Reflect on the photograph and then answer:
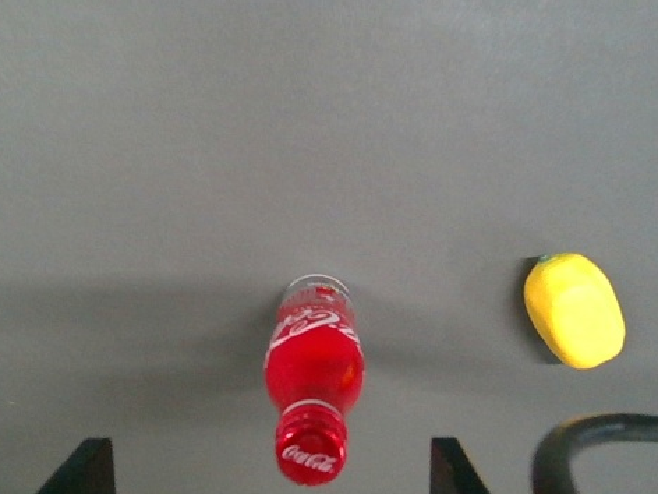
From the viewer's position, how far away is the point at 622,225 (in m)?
0.37

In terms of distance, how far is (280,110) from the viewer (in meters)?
0.35

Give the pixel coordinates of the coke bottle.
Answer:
(314, 385)

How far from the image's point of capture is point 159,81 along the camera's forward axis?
34.5 centimetres

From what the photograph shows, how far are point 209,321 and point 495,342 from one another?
0.20 meters

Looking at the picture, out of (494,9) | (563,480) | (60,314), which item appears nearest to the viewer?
(563,480)

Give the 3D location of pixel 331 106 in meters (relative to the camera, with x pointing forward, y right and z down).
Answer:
(0.352, 0.001, -0.091)

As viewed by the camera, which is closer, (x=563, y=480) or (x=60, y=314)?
(x=563, y=480)

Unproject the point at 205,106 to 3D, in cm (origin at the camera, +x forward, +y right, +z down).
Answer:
(34.8, -8.1, -9.1)

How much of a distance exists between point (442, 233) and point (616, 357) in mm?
157

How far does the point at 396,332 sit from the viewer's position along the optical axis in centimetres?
38.1

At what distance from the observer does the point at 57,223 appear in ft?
1.18

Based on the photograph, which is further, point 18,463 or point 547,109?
point 18,463

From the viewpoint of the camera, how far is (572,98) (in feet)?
1.17

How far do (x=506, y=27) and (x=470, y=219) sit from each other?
123mm

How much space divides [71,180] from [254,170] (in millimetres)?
124

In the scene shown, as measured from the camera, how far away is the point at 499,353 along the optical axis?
38.7 cm

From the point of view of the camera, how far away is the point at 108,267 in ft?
1.20
